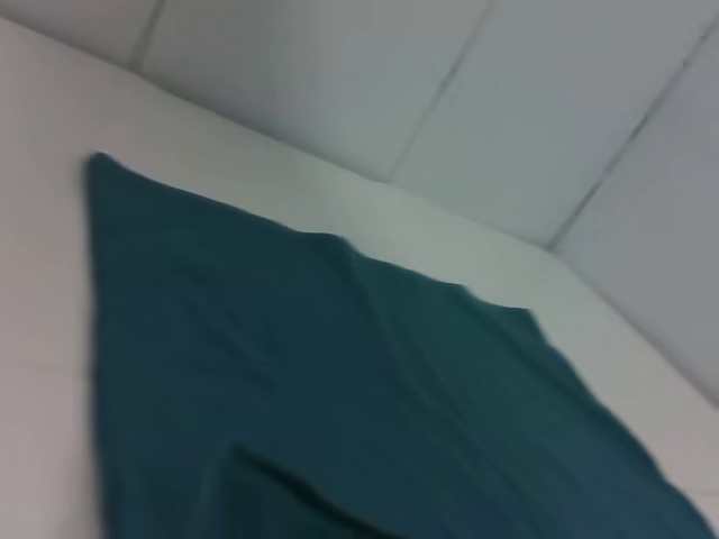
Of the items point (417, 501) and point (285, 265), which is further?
point (285, 265)

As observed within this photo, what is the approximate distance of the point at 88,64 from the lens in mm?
793

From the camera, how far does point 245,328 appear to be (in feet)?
1.543

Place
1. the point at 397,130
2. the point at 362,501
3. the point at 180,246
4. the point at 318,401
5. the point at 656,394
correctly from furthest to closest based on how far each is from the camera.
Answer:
1. the point at 397,130
2. the point at 656,394
3. the point at 180,246
4. the point at 318,401
5. the point at 362,501

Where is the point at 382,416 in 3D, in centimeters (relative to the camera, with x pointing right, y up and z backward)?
(2.0, -9.7, -46.6)

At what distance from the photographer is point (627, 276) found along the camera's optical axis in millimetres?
1119

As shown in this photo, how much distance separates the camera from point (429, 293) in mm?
717

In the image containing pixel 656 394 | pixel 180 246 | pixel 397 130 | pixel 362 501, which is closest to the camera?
pixel 362 501

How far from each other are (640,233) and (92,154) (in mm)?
871

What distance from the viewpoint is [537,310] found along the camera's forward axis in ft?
2.903

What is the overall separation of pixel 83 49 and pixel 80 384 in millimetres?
600

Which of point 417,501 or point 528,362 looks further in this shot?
point 528,362

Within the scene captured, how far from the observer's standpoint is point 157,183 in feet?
1.973

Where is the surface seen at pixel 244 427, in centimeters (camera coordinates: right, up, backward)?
(-6.0, -8.5, -37.9)

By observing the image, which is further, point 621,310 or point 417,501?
point 621,310

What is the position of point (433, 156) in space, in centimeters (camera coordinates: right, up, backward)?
(12.4, 18.1, -105.5)

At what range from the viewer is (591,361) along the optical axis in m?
0.826

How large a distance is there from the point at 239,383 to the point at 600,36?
0.877 meters

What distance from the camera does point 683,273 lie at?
1044mm

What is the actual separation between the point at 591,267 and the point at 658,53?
35.8 cm

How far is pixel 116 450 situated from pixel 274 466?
0.084 meters

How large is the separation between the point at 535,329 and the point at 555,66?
47.0cm

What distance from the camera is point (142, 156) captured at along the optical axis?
0.644 meters
